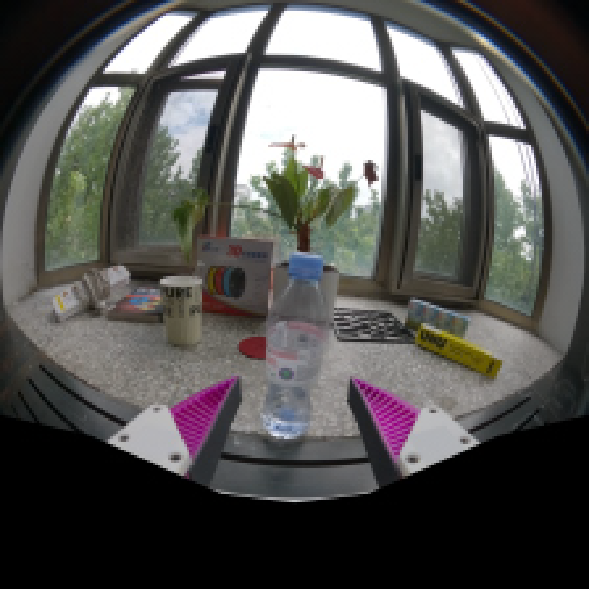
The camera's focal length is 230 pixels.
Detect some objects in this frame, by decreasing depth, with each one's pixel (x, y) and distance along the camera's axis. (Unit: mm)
black patterned trivet: [351, 324]; 632 mm
battery pack: [419, 311]; 614 mm
green potted plant: [301, 193]; 596 mm
3D printer filament box: [235, 272]; 589 mm
book: [143, 303]; 542 mm
yellow glue box: [437, 340]; 480 mm
red round coaster: [253, 345]; 464 mm
white mug: [182, 295]; 389 mm
clear plastic water bottle: [298, 319]; 201 mm

